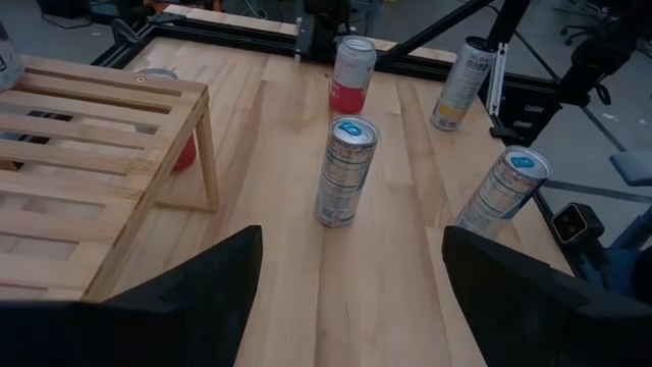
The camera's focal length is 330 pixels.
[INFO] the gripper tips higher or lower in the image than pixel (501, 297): higher
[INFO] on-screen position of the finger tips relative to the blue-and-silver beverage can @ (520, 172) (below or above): below
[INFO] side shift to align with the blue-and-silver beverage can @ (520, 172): 19.0 cm right
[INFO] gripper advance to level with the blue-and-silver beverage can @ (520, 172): 23.2 cm
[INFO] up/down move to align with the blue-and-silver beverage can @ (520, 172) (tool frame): 4.8 cm down
